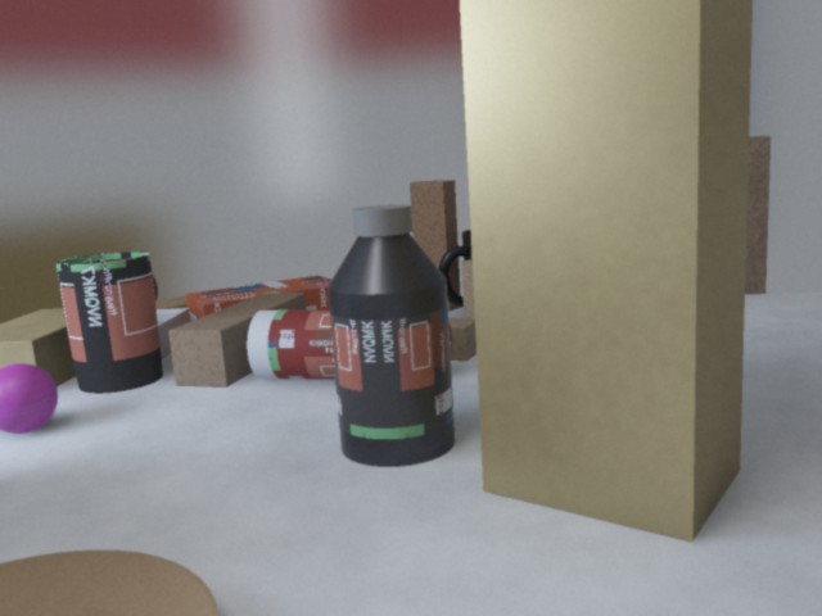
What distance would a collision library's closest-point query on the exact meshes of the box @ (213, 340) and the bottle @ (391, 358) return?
around 5.6 inches

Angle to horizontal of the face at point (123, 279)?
around 90 degrees

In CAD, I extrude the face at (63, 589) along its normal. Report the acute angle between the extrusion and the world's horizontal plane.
around 70 degrees

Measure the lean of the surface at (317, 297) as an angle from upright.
around 0 degrees

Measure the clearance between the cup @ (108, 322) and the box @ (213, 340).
around 0.8 inches

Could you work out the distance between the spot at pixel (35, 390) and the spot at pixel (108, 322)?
around 3.4 inches

